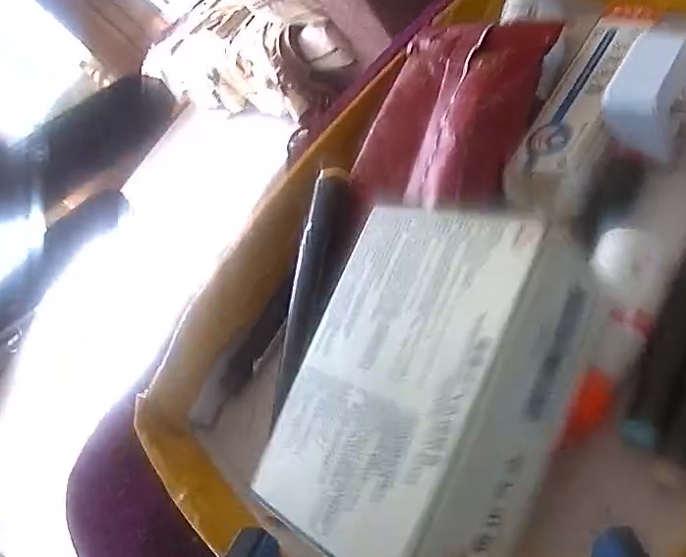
is the spot at pixel (112,16) more distant from the lens than the spot at pixel (546,349)
Answer:
yes
How far does the camera sit from the spot at pixel (68,125)? A rough figure will do. Say it as you would aloud.
Answer:
thirteen centimetres
What's the distance between the spot at pixel (546,349) and the spot at pixel (112,16)? A rough figure will do. Say it as you would aloud.
Answer:
three hundred three centimetres
